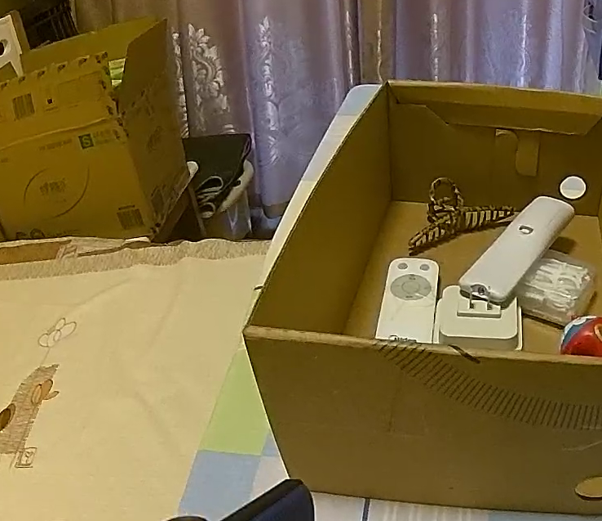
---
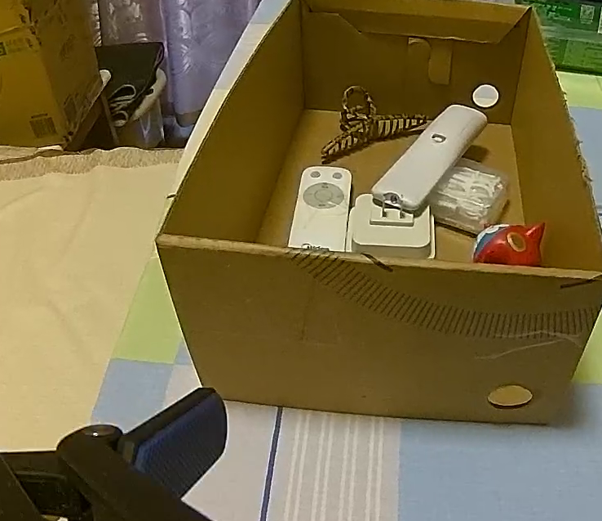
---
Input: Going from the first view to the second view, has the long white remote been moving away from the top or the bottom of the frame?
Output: The bottom.
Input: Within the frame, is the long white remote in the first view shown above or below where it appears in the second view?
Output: Below.
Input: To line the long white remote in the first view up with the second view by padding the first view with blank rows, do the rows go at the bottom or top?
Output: Bottom.
